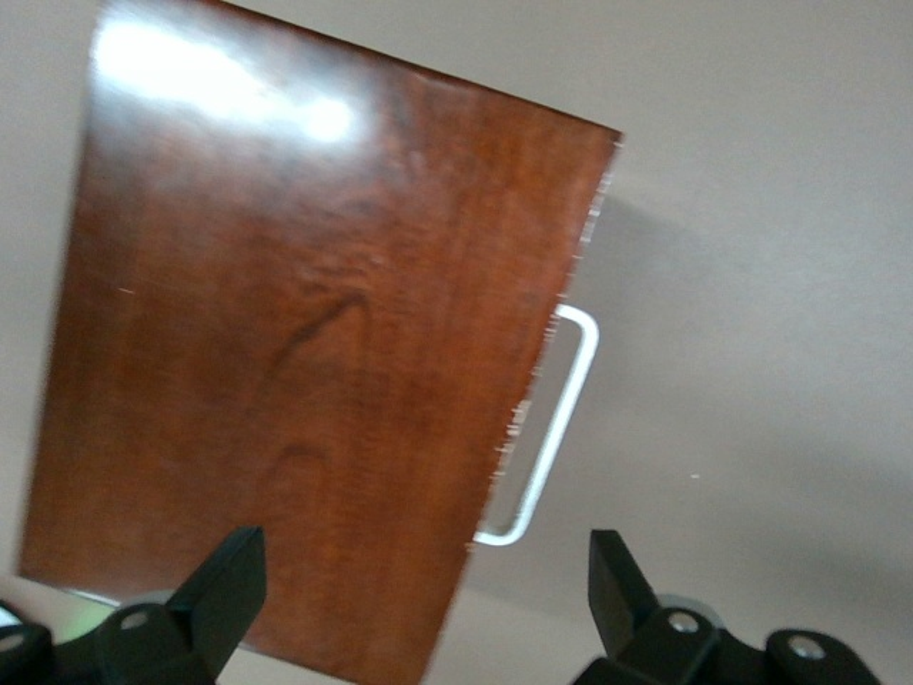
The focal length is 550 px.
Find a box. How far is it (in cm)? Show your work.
Position in the image: (300, 358)
Opposite edges: (64, 270), (516, 418)
Span in the image = sqrt((516 - 64)^2 + (418 - 270)^2) = 476 px
Physical span ≈ 25.3 cm
Distance = focal length * physical span / span in the image = 550 * 25.3 / 476 = 29.2 cm
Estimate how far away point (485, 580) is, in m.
0.545
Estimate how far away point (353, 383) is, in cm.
29.4
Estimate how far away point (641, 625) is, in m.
0.110
